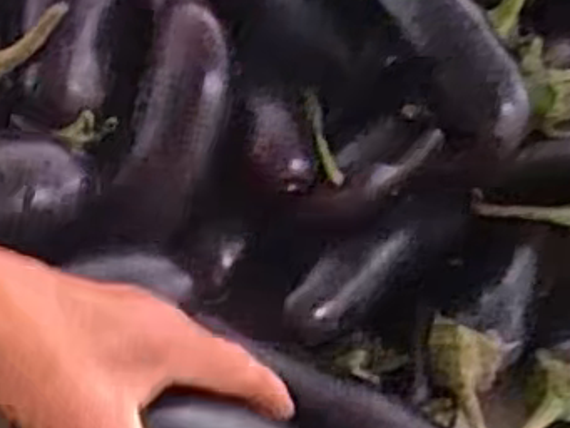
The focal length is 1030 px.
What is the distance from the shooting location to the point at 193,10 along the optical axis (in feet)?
1.746

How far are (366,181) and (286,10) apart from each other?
0.104m

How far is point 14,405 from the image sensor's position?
0.345m

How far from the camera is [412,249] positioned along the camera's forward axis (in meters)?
0.616

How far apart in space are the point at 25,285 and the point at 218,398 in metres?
0.105

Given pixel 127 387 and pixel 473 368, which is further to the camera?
pixel 473 368

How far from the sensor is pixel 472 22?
0.521 meters

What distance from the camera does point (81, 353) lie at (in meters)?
0.349

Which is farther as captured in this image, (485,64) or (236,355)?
(485,64)

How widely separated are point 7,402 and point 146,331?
5.7 cm

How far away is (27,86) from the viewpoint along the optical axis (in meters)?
0.530

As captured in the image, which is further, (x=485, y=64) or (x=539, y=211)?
(x=539, y=211)

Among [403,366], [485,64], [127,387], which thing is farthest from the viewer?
[403,366]

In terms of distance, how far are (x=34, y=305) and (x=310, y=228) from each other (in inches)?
10.38

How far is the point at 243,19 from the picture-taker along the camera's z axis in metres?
0.567

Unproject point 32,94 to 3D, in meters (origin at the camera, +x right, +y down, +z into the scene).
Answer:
(-0.132, -0.063, 0.531)

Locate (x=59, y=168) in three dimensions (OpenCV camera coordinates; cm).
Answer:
(-10.5, -2.1, 47.1)

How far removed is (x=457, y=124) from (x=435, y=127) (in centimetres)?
2.7

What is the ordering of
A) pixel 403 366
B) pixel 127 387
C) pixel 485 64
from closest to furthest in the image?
pixel 127 387 → pixel 485 64 → pixel 403 366

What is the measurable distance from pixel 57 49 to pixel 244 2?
4.20 inches

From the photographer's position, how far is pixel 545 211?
0.637m

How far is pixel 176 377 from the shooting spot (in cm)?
38.6

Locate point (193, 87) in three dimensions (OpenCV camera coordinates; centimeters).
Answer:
(-4.7, -6.5, 52.9)
